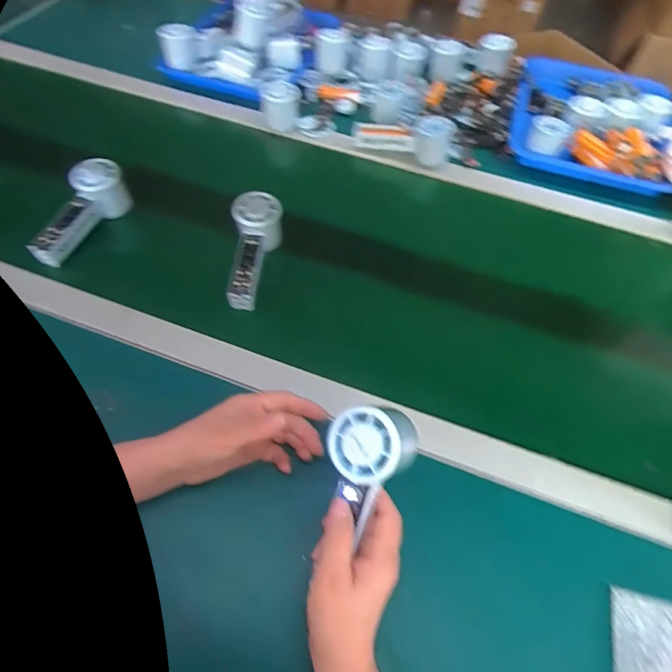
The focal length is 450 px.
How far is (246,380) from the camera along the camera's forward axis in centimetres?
50.4

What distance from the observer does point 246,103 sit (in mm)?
776

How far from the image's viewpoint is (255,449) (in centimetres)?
43.6

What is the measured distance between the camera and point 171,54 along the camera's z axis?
0.783m

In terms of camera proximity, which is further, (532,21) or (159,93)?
(532,21)

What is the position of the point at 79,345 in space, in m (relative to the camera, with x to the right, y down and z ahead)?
(-0.287, 0.011, 0.506)

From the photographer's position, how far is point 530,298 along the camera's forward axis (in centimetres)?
61.7

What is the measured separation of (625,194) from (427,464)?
1.836 ft

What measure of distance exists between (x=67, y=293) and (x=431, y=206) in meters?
0.572

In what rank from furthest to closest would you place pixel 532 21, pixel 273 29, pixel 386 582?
pixel 532 21 > pixel 273 29 > pixel 386 582

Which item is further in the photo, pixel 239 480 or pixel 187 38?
pixel 187 38

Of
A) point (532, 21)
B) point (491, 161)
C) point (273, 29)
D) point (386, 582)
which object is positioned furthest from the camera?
point (532, 21)

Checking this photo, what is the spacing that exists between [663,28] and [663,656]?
272.1 cm

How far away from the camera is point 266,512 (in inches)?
17.18

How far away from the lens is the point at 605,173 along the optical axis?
2.326 ft

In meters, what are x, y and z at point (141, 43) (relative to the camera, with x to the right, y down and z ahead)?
(-0.335, -0.504, 0.779)

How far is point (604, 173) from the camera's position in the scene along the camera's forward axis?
0.708m

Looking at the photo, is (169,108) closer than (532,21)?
Yes

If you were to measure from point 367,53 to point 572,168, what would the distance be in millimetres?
403

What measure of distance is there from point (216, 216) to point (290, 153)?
177mm

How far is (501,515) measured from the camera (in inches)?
17.23

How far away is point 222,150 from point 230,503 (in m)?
0.624

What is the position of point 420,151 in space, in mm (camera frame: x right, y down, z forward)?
(134, -294, 719)
